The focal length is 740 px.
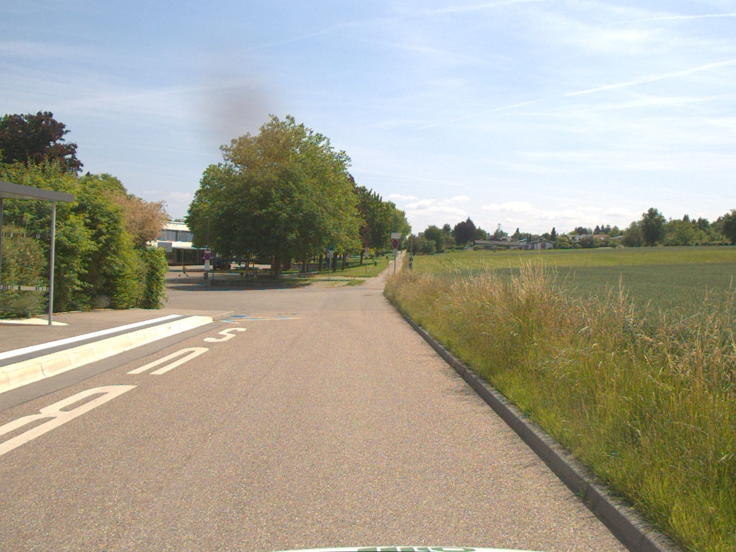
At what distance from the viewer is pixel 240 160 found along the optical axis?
79.9 meters

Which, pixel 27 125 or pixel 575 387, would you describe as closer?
pixel 575 387

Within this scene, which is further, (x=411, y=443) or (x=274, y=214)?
(x=274, y=214)

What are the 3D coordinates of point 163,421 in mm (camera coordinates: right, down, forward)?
(-2056, 1388, 7496)

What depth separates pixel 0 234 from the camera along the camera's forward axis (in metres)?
16.6

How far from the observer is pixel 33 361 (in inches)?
414

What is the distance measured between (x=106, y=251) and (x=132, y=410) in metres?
14.8

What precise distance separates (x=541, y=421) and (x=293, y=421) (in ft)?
8.10

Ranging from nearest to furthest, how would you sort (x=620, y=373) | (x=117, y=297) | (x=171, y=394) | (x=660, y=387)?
(x=660, y=387), (x=620, y=373), (x=171, y=394), (x=117, y=297)

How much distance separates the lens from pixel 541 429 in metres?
6.70

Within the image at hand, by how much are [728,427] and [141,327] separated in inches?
546

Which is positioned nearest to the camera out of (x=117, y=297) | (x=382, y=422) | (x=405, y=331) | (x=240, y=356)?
(x=382, y=422)

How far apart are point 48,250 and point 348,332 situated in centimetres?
775

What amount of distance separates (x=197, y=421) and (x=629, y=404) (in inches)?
167

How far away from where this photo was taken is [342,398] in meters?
9.01

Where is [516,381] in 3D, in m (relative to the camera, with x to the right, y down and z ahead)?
(1.69, 1.15, 8.45)

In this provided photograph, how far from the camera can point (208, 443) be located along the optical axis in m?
6.57

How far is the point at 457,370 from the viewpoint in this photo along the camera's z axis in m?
11.6

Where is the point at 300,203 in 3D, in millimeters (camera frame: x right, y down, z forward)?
(-5995, -6134, 65924)

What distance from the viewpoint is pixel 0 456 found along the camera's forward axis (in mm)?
6034

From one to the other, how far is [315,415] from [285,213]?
5801 cm

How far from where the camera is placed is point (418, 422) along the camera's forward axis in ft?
24.9

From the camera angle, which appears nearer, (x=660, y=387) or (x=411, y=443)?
(x=660, y=387)
